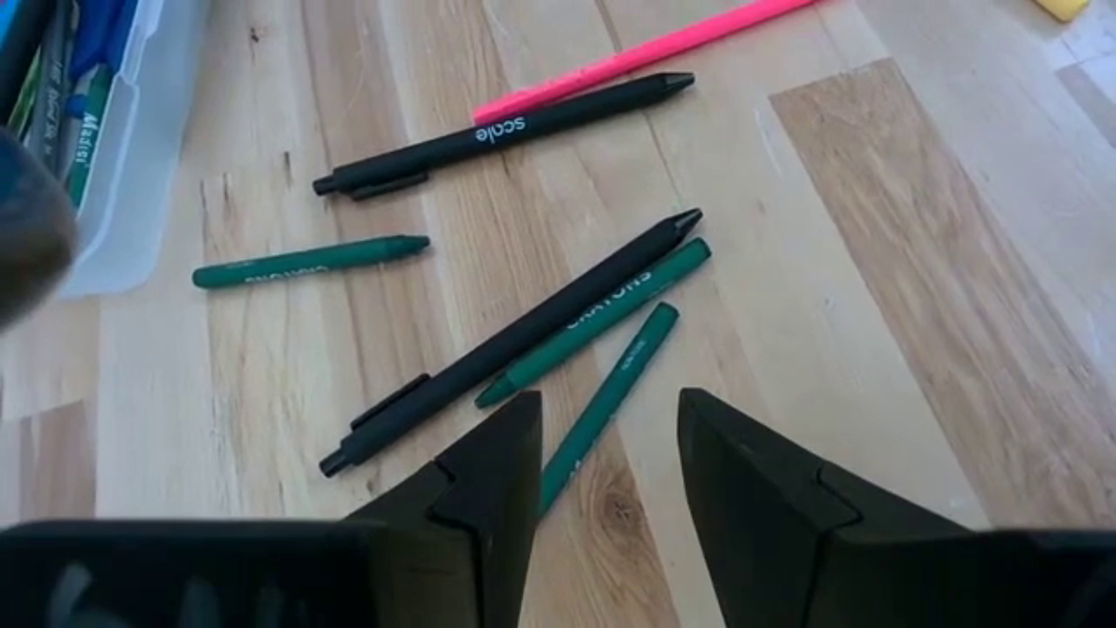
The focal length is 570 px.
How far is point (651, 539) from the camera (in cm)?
16.0
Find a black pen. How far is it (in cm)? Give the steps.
Pixel: (393, 171)
Endpoints: (317, 193), (692, 82)
Apparent span = sqrt((692 - 317)**2 + (193 - 82)**2) = 391 px
Real span ~ 14.4 cm
Depth = focal length * real span / apparent span = 570 * 14.4 / 391 = 21.0 cm
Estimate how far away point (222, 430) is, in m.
0.189
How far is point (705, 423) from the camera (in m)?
0.088
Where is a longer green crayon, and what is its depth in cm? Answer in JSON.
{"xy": [586, 430], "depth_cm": 16.9}
